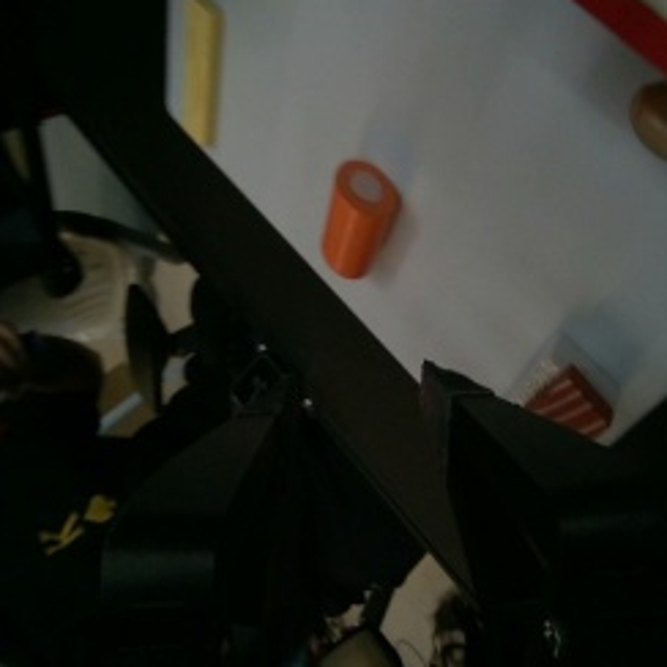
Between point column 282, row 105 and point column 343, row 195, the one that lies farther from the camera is point column 282, row 105.
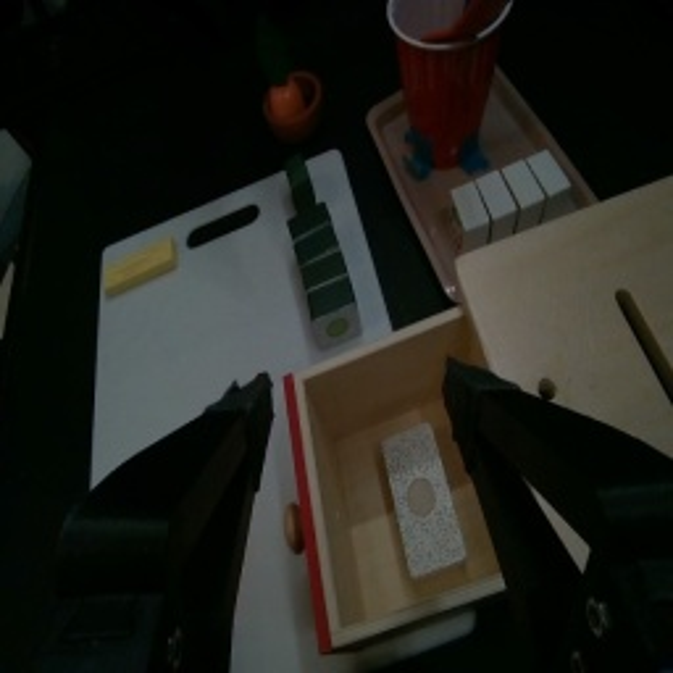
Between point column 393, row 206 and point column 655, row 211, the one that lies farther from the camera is point column 393, row 206.
